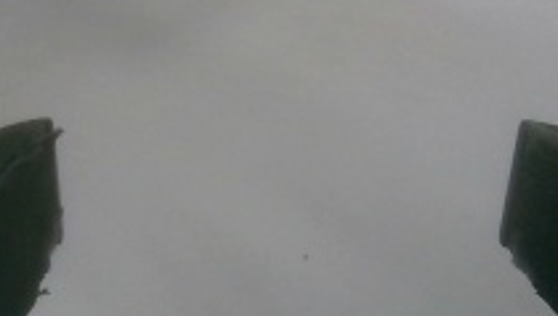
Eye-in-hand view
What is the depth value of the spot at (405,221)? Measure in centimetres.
19 centimetres
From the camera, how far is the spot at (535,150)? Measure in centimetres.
9 centimetres
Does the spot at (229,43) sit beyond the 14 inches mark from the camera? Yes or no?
no
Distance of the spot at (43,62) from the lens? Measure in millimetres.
249 millimetres
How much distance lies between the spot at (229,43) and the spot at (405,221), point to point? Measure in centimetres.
12 centimetres
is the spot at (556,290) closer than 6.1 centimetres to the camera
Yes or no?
no
